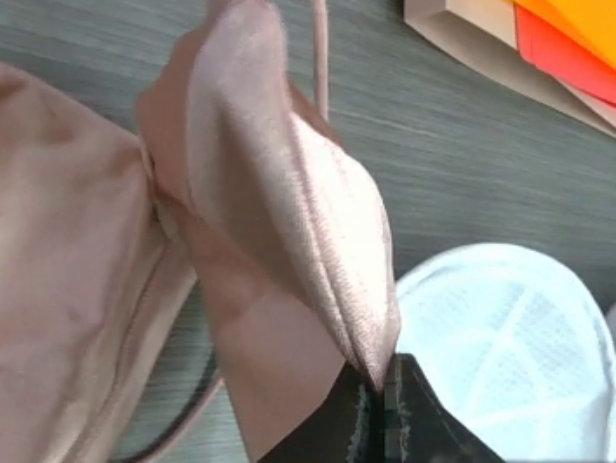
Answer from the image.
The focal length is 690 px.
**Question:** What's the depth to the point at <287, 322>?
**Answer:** 6.1 in

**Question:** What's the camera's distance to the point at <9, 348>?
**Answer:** 7.7 in

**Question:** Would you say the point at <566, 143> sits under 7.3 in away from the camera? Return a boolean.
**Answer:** False

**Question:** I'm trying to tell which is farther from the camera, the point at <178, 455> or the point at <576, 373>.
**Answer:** The point at <576, 373>

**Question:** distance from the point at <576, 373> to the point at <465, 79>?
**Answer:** 6.0 in

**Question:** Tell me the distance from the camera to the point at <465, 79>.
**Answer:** 13.1 in

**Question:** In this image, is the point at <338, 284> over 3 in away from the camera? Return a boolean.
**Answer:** True

